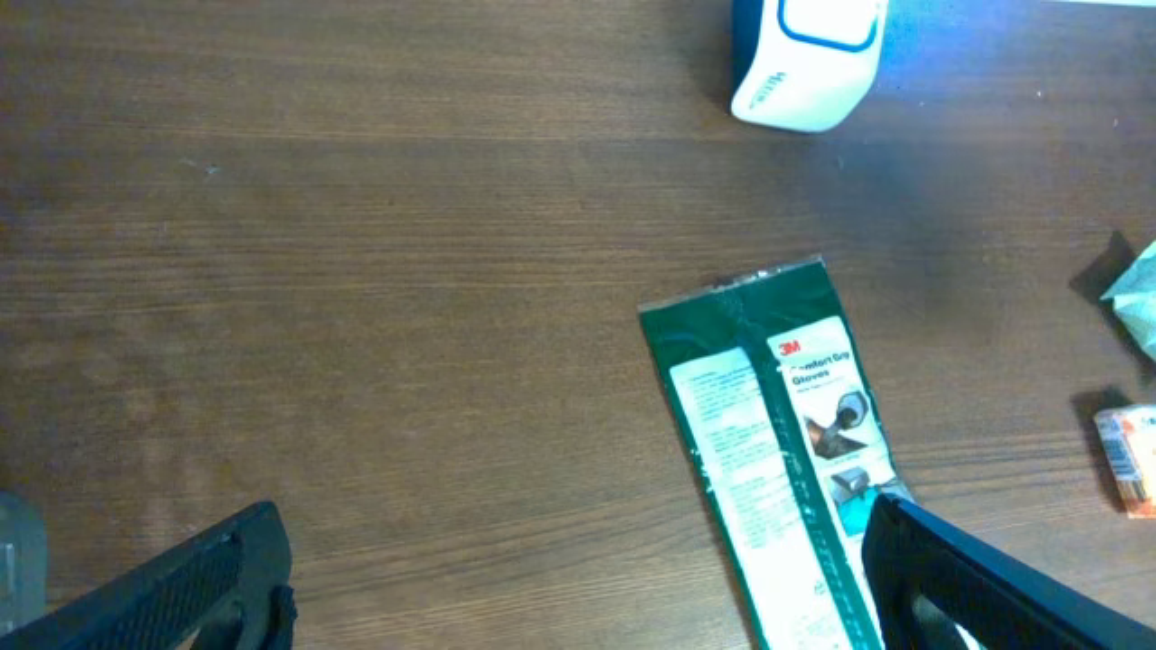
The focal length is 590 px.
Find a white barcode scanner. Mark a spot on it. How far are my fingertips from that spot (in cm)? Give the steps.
Where the fingertips would meet: at (574, 534), depth ≈ 9.5 cm
White barcode scanner: at (808, 42), depth ≈ 38.3 cm
Ahead = object depth − fingertip depth = 38.3 − 9.5 = 28.8 cm
Right of the fingertips ≈ 15.1 cm
Down from the fingertips ≈ -22.1 cm
Straight-line distance = √(ahead² + right² + down²) = √(28.8² + 15.1² + (-22.1)²) = 39.3 cm
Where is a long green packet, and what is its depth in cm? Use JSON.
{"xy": [752, 343], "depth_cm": 38.1}
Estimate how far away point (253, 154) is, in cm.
35.3
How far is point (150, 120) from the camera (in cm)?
34.4
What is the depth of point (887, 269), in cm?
43.5
